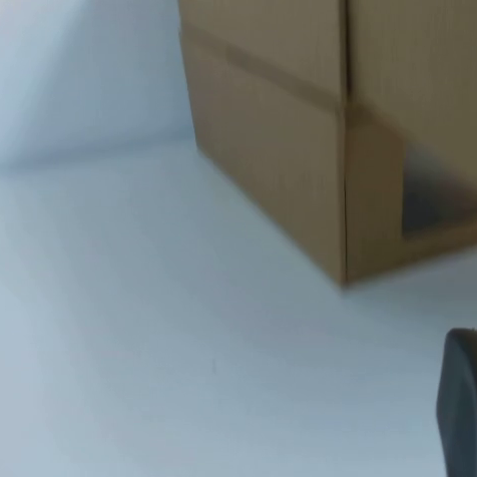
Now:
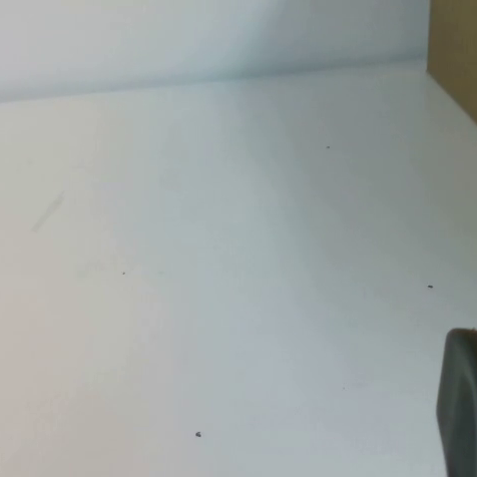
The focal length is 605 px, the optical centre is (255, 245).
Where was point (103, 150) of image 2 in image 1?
out of view
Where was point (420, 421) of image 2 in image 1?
out of view
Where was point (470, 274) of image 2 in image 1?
[236, 337]
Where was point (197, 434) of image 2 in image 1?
out of view
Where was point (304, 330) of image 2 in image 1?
[75, 437]
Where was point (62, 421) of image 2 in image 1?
out of view
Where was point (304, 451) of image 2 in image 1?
out of view
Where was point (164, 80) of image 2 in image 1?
out of view
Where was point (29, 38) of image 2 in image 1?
out of view
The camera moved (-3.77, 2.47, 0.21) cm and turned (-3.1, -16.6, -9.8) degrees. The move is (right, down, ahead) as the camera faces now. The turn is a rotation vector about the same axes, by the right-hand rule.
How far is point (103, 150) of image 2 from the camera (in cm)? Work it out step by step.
In image 1: out of view, so can't triangulate
Depth by eye: about 52.6 cm
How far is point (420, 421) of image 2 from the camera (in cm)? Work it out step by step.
In image 1: out of view, so can't triangulate
Depth by eye: about 26.7 cm
